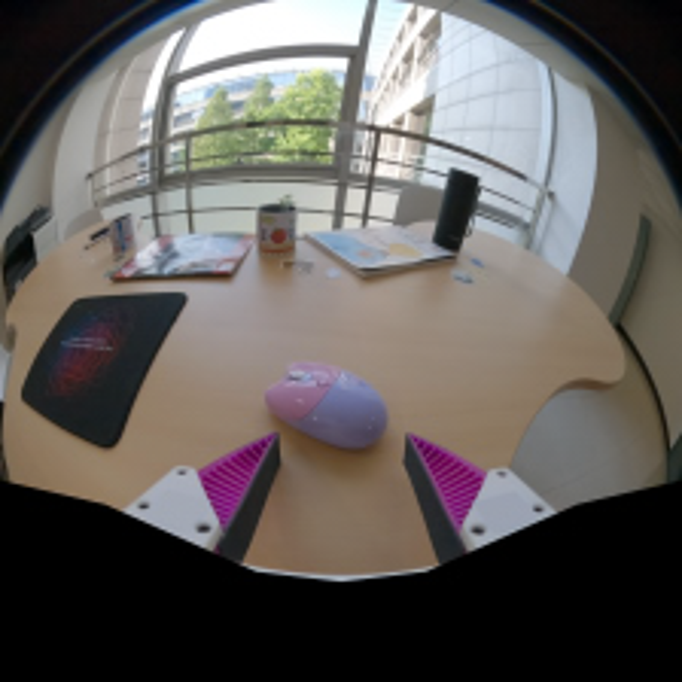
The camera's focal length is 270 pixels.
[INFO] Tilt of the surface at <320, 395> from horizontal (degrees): 11°
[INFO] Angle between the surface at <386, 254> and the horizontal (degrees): 1°
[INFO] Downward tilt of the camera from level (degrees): 41°
